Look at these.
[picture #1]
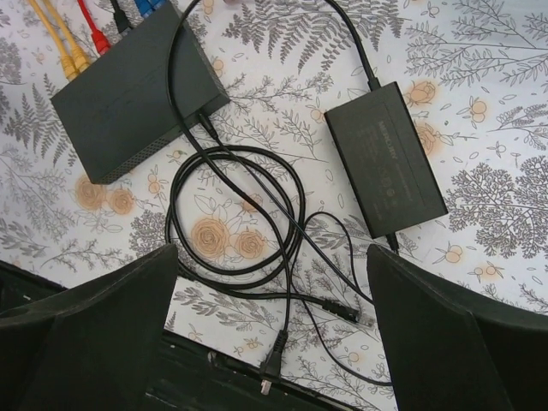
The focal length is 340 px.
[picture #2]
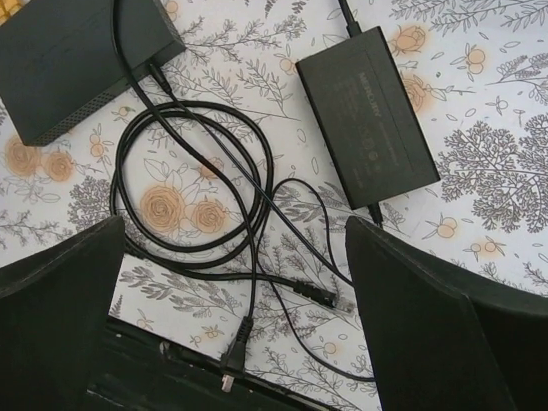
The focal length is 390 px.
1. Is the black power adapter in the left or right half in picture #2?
right
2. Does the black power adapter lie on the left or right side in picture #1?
right
